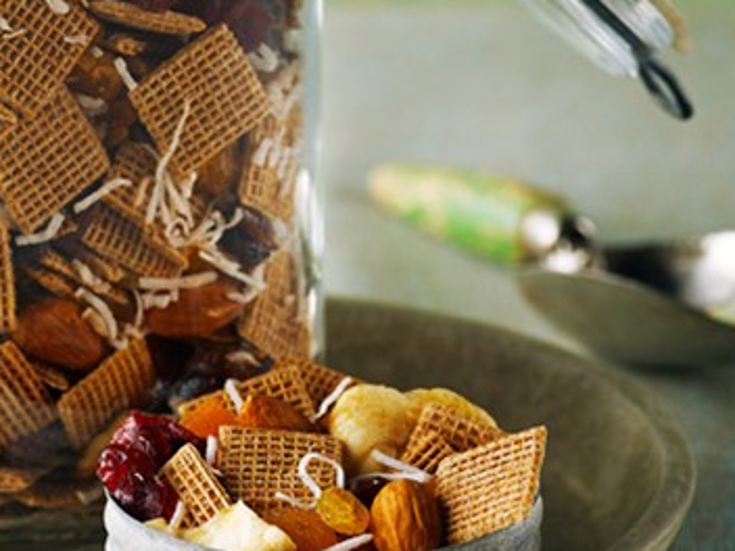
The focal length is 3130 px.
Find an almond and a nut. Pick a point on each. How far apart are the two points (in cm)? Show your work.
Almond: pixel (59, 337), depth ≈ 64.2 cm
Nut: pixel (195, 312), depth ≈ 65.6 cm
Gap across the image ≈ 2.8 cm
Depth gap = 65.6 - 64.2 = 1.4 cm
Total distance = √(gap across the image² + depth gap²) = √(2.8² + 1.4²) = 3.1 cm
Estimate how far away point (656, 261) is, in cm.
80.4
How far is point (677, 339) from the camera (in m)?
0.76
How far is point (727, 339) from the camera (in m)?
0.76
